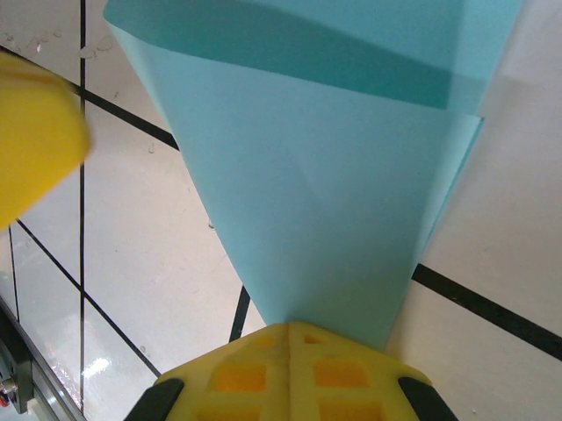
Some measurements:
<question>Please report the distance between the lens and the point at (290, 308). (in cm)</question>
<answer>9.2 cm, roughly.</answer>
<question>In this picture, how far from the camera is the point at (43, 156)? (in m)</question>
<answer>Around 0.066 m.</answer>
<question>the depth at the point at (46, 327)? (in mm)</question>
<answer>230 mm.</answer>
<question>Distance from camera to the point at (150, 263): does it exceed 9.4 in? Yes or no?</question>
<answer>No.</answer>
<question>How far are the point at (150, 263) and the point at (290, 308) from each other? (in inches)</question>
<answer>The distance is about 2.6 in.</answer>
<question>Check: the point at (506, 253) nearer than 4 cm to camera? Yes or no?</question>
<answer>No.</answer>
